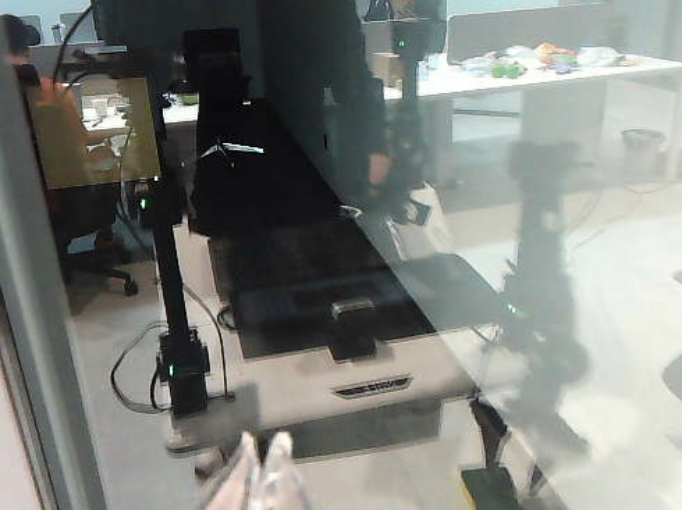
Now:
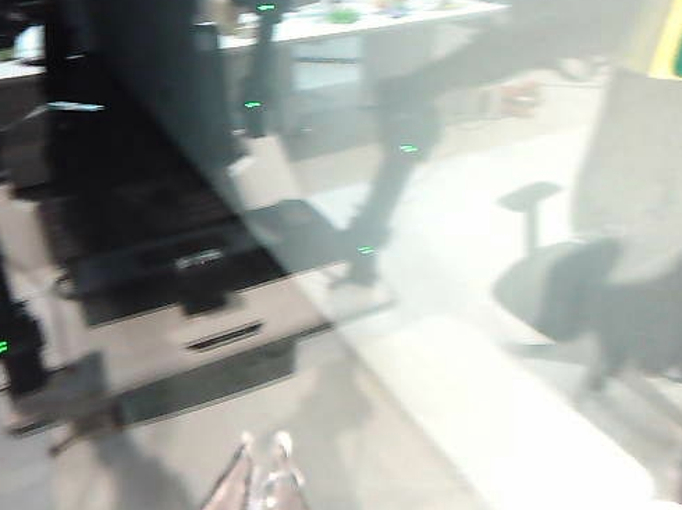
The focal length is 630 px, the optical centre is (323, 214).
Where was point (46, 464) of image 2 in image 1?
[195, 486]
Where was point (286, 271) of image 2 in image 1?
[435, 327]
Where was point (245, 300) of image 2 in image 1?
[393, 352]
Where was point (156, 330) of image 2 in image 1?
[306, 370]
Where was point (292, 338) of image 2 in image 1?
[439, 398]
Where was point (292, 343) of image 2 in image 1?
[439, 404]
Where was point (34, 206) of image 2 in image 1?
[207, 239]
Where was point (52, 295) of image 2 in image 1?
[217, 324]
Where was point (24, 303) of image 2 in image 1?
[195, 330]
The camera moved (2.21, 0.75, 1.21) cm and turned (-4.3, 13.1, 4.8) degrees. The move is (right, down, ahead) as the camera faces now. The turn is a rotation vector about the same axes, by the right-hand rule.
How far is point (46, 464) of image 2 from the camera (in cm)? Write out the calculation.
Same point in image 1: (195, 486)
Lens distortion: small
With the camera's turn undone = (195, 486) rotated by (4.3, -13.1, -4.8) degrees = (65, 465)
Shift in x = 65 - 46 = 19 px
Pixels from centre = 65 - 323 = -258 px
Depth = (focal length · move right - pixels from centre · move ahead) / shift = (630 · 2.21 - (-258) · 1.21) / 19 = (1392.3 - (-312.18)) / 19 = 1704.48 / 19 = 89.7 cm
